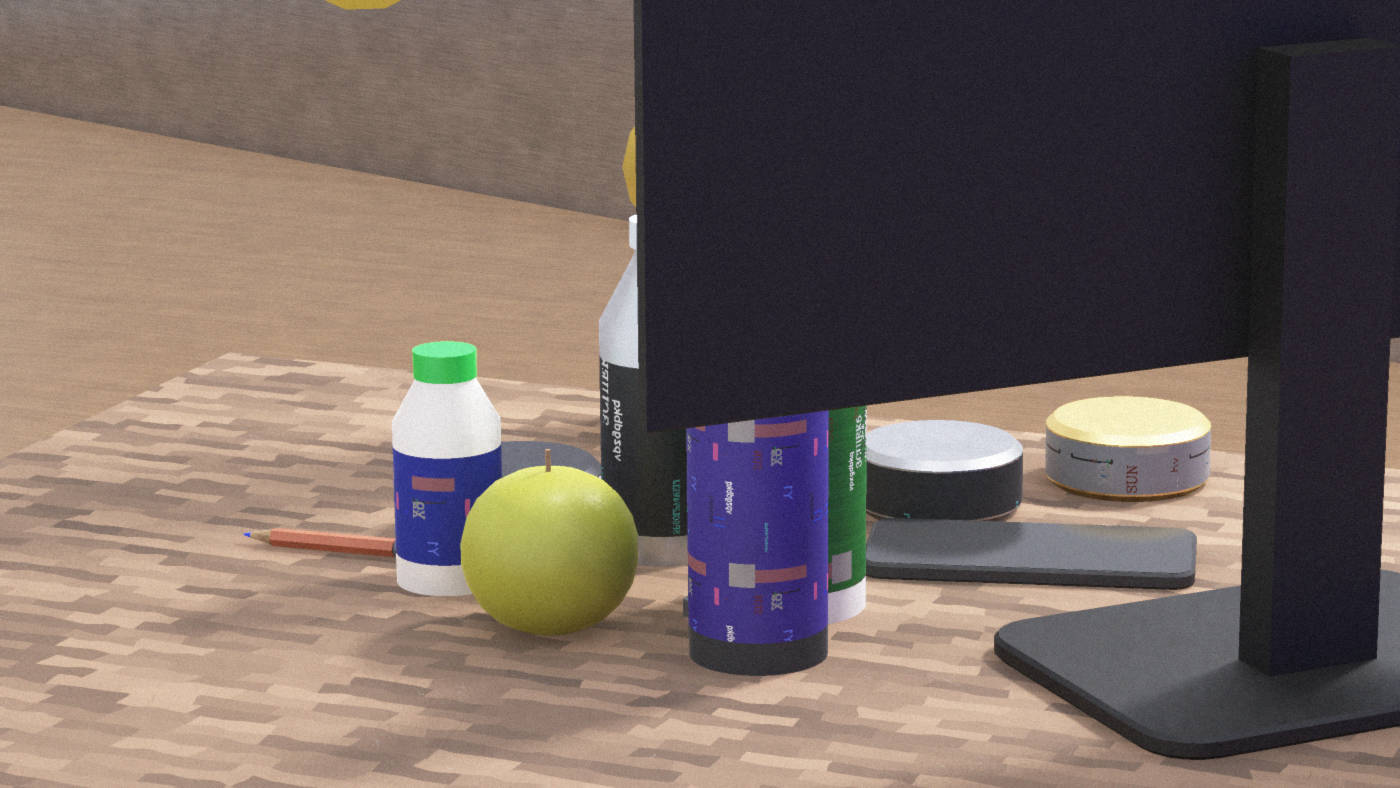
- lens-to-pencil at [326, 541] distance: 1.77m.
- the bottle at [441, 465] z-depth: 1.69m.
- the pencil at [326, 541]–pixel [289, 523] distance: 0.06m.
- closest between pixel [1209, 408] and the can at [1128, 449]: The can at [1128, 449].
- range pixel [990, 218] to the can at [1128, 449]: 0.38m.
